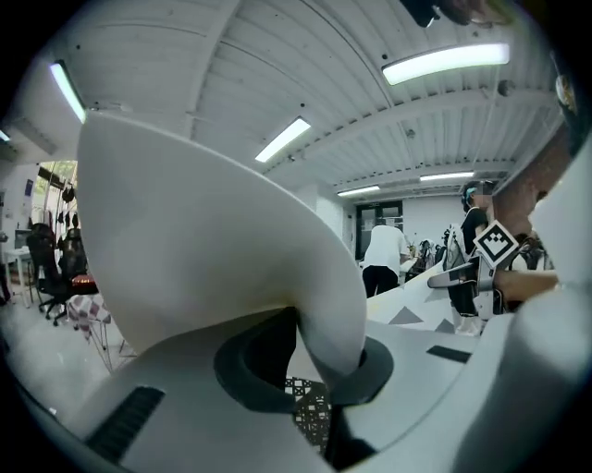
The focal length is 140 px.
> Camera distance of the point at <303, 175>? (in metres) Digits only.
3.92
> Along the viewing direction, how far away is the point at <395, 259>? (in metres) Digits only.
1.35
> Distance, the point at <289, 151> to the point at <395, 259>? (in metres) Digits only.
2.89
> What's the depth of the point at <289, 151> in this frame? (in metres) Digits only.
2.77
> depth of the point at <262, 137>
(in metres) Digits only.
2.31
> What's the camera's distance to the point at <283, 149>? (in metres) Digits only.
2.72
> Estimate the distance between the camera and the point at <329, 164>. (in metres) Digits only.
3.25
